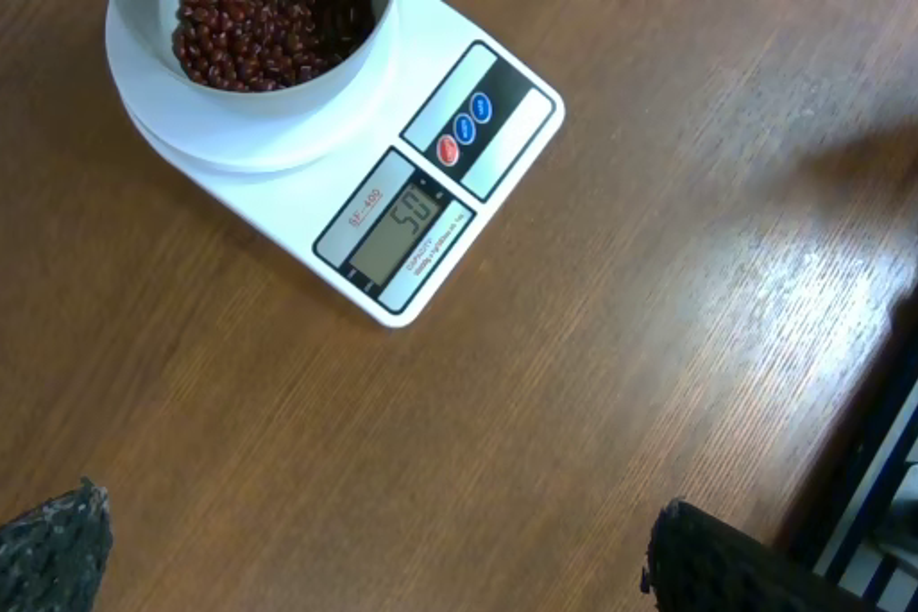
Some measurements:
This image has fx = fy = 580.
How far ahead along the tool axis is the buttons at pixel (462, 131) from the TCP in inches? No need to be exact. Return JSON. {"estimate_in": 10}
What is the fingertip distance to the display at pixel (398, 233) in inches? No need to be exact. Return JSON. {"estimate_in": 8}
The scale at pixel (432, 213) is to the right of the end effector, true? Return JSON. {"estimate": true}
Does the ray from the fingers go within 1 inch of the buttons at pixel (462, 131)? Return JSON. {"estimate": false}
